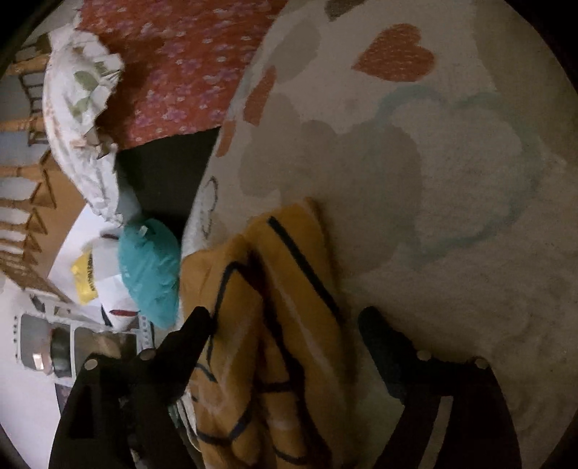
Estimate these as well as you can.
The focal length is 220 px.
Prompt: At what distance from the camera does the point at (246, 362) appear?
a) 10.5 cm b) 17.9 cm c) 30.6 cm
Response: a)

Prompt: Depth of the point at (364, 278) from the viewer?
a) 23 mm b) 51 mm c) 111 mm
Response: c)

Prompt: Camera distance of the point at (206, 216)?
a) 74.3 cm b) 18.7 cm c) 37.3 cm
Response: c)

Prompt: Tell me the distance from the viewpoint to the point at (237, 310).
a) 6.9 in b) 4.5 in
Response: b)

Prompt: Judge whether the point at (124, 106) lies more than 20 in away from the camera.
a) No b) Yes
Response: a)

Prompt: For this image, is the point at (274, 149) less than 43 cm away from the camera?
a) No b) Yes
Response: b)

